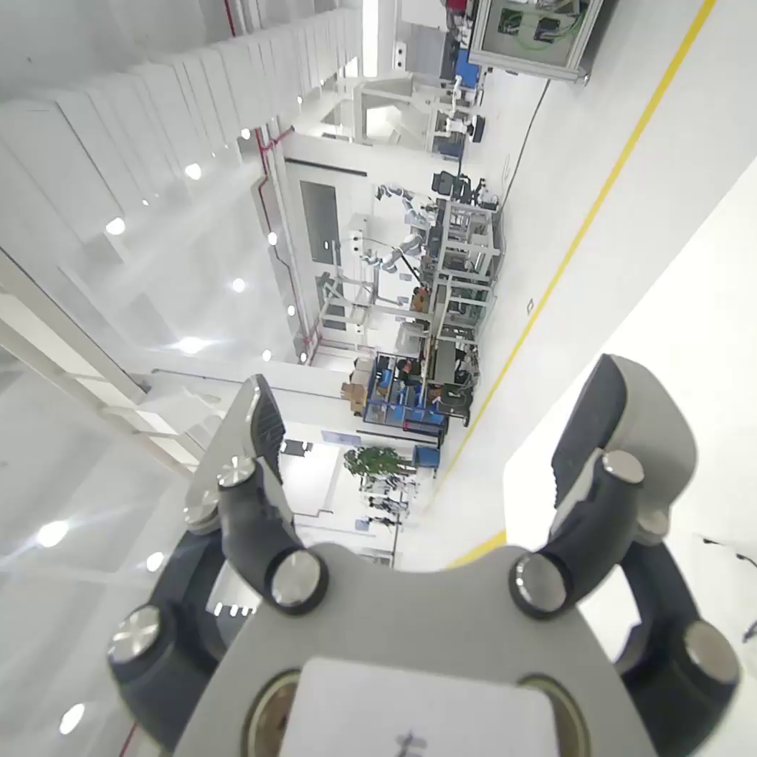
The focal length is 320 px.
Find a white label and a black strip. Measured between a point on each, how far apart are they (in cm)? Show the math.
White label: at (350, 708), depth ≈ 4.3 cm
Black strip: at (293, 161), depth ≈ 642.8 cm
Difference across the image ≈ 469.7 cm
Depth difference = 642.8 − 4.3 = 638.5 cm
Total distance = √(difference across the image² + depth difference²) = √(469.7² + 638.5²) = 792.7 cm
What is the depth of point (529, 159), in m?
3.519
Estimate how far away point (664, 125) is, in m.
1.525
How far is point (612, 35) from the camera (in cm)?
213.3
